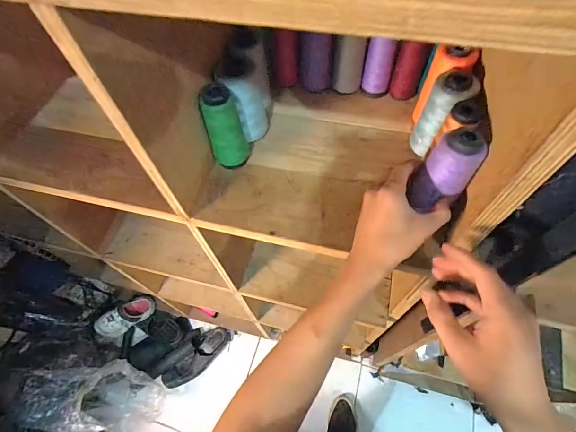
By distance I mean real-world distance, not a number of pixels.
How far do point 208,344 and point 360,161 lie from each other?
1.096 meters

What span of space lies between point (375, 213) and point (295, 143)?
197mm

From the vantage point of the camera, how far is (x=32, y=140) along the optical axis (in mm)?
545

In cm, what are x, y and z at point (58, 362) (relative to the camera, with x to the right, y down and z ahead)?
(-74.6, 47.8, 104.3)

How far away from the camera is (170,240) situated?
2.589 ft

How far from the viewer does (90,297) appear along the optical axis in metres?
1.280

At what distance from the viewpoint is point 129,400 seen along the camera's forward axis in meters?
1.147

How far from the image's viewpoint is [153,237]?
785mm

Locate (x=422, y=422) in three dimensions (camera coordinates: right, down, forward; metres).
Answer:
(0.444, 0.681, 1.057)

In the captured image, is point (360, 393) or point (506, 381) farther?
point (360, 393)

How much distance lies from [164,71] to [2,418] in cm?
122.1

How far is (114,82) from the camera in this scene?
25.2 centimetres

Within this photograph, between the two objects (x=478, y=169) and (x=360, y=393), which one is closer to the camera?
(x=478, y=169)

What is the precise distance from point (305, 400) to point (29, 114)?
0.614m

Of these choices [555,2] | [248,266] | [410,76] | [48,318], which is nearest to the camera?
[555,2]

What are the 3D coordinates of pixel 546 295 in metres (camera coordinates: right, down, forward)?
(0.308, 0.094, 0.381)

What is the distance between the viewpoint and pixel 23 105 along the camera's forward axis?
0.532 metres

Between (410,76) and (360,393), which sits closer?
(410,76)

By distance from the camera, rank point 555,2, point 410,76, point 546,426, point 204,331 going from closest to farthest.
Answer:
point 555,2 < point 546,426 < point 410,76 < point 204,331

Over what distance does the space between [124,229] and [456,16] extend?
78.8 cm

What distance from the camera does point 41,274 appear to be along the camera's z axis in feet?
3.637

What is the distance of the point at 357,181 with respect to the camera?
0.441 meters

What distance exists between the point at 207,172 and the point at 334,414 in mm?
1046
